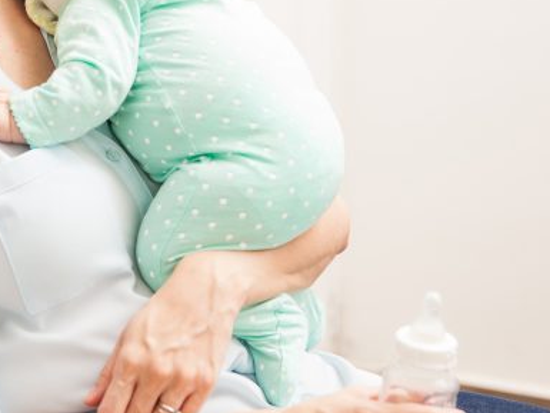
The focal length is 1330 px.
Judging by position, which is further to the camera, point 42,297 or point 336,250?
point 336,250

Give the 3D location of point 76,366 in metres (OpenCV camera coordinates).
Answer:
(-0.17, 0.14, 1.16)

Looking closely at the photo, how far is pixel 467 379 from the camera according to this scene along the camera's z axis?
9.14 ft

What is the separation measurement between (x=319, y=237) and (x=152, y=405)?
0.29 m

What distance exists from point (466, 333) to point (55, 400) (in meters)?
1.73

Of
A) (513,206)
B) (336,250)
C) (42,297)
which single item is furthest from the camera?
(513,206)

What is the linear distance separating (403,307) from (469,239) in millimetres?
215

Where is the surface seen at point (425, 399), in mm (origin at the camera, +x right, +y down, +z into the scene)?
(118, 153, 1096)

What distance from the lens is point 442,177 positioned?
2.73m

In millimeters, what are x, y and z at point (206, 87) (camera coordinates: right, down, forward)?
(-64, -110, 1239)

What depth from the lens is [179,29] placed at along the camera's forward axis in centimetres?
127

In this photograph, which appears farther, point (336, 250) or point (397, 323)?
point (397, 323)

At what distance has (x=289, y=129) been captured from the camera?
4.11 ft

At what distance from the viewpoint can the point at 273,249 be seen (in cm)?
131

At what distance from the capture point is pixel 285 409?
111cm

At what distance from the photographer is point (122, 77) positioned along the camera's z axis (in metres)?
1.20

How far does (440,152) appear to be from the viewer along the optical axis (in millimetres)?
2714

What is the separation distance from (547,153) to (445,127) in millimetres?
203

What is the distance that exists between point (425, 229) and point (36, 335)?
5.58ft

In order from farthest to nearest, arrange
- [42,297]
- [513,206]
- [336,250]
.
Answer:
1. [513,206]
2. [336,250]
3. [42,297]

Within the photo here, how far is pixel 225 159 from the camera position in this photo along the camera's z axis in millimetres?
1233

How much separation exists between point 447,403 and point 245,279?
0.24 metres
